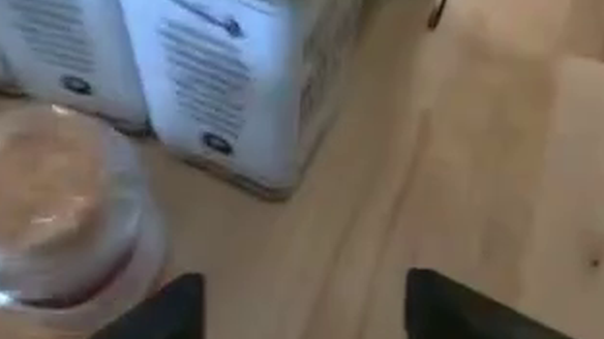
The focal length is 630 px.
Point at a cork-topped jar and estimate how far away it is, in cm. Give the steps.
Location: (47, 217)
Edge pixels: (18, 308), (91, 118)
Size in pixels = √((91 - 18)² + (308 - 118)²) = 204 px
Actual size ≈ 3.8 cm
Distance from the camera = focal length · actual size / size in pixels = 630 · 3.8 / 204 = 11.7 cm
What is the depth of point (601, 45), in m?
0.253
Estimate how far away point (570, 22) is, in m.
0.260
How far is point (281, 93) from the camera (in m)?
0.131
